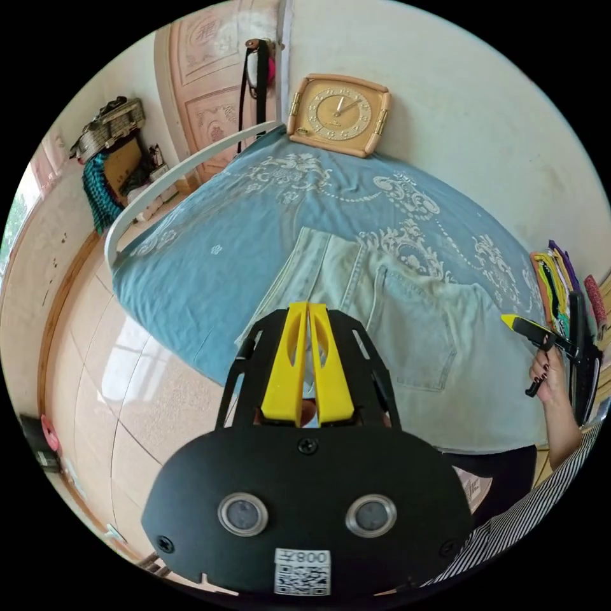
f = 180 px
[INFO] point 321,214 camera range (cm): 42.7
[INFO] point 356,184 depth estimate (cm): 50.8
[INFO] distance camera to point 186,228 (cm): 38.2
